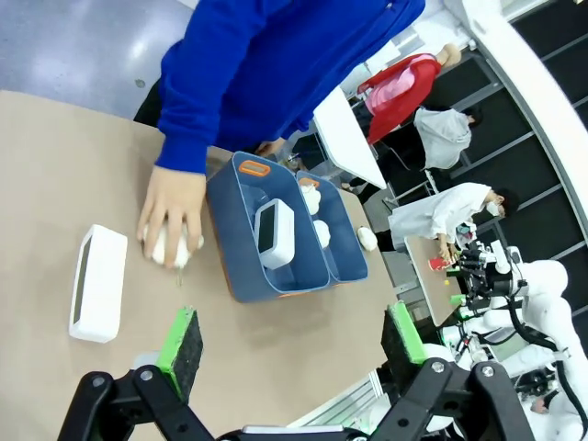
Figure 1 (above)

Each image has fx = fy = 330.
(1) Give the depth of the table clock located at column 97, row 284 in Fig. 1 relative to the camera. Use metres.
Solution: The camera is 0.327 metres from the table clock located at column 97, row 284 in Fig. 1.
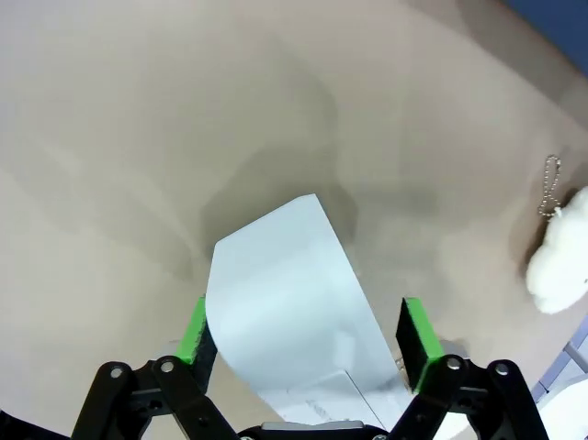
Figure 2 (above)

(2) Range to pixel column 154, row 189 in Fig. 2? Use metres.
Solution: Its depth is about 0.141 metres.
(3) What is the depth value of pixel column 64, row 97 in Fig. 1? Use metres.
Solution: Roughly 1.316 metres from the viewpoint.
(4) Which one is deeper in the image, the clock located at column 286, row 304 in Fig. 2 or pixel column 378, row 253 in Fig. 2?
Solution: Pixel column 378, row 253 in Fig. 2 is farther.
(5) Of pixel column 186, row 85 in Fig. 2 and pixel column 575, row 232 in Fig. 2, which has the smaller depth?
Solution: Pixel column 186, row 85 in Fig. 2 is closer to the camera.
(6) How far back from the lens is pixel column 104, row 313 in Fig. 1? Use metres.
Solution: Its depth is about 0.319 metres.
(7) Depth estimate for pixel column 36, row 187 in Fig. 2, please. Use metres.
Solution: The depth is 0.129 metres.
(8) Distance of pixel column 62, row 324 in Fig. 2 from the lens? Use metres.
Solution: 0.162 metres from the camera.
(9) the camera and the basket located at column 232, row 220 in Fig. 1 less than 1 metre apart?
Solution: yes
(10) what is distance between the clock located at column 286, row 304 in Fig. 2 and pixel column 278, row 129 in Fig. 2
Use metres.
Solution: 0.077 metres or so.
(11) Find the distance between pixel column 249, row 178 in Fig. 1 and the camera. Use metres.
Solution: I'd say 0.708 metres.
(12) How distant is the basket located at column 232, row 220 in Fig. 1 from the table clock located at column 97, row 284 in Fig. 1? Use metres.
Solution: ~0.283 metres
